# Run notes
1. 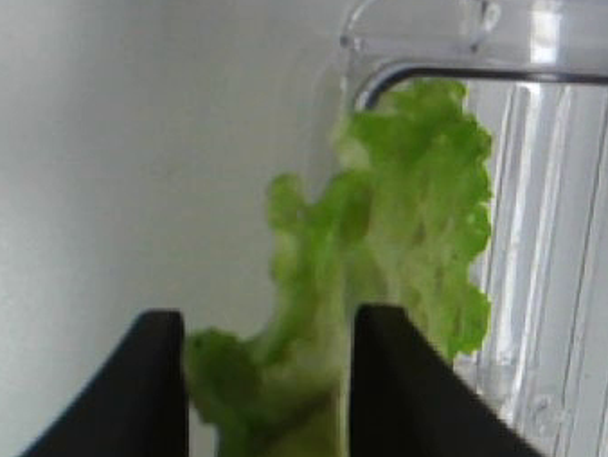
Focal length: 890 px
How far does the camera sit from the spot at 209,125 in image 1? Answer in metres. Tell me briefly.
Around 0.177 meters.

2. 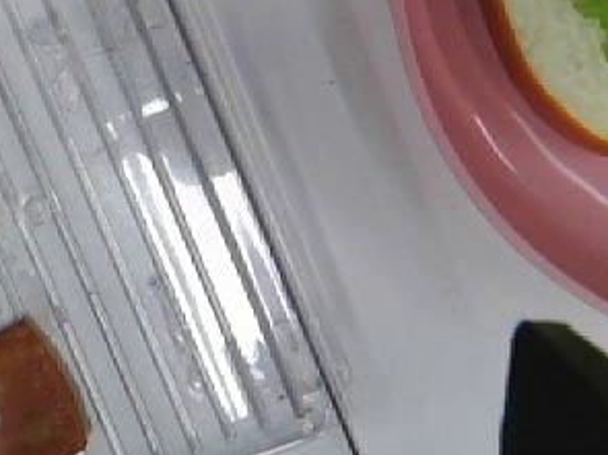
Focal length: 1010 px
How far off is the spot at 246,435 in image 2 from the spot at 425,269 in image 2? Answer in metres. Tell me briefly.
~0.073 meters

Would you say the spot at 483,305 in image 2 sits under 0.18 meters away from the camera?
No

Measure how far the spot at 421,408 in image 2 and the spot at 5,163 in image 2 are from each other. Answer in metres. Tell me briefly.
Somewhere around 0.141 meters.

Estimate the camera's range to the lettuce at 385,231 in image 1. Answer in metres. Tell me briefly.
0.145 meters or so.

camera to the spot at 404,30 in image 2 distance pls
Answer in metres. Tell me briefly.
The depth is 0.258 meters.

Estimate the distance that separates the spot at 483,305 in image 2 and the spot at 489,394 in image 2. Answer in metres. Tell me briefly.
It comes to 0.026 meters.

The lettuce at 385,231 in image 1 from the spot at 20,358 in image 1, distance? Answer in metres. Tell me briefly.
Looks like 0.085 meters.

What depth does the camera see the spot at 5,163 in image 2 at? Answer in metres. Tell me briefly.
Close to 0.289 meters.

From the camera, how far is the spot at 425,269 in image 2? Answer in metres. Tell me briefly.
That's 0.299 meters.

